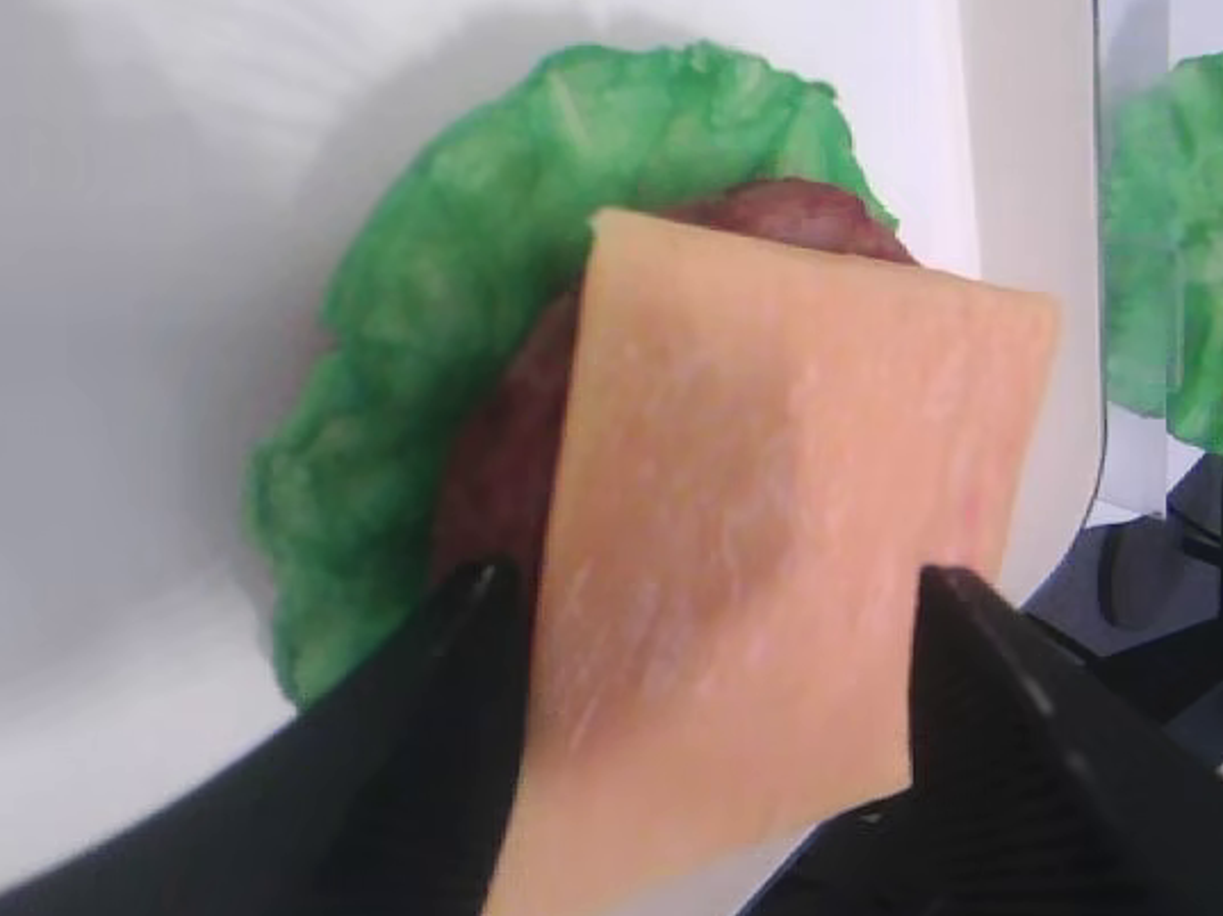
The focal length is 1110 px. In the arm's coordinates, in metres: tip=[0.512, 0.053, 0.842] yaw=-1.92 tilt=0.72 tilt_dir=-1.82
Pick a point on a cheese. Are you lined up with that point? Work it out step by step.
Cheese: pixel (782, 538)
Spot straight below the gripper: (662, 572)
Offset right in the picture ≈ 0.017 m
Offset up in the picture ≈ 0.000 m
Picture right, in the arm's axes = (cos(yaw), sin(yaw)) = (cos(-1.92), sin(-1.92)) = (-0.342, -0.940)
Picture up, in the arm's axes = (-sin(yaw), cos(yaw)) = (0.940, -0.342)
Move = offset right × picture right + offset up × picture up = 0.017 × (-0.342, -0.940) + 0.000 × (0.940, -0.342) = (-0.006, -0.016) m
Target = tip + move = (0.512, 0.053) + (-0.006, -0.016) = (0.506, 0.037) m
Length of the move = √((-0.006)² + (-0.016)²) = 0.017 m
Lined up (within 0.02 m)? 0.017 < 0.02, so yes
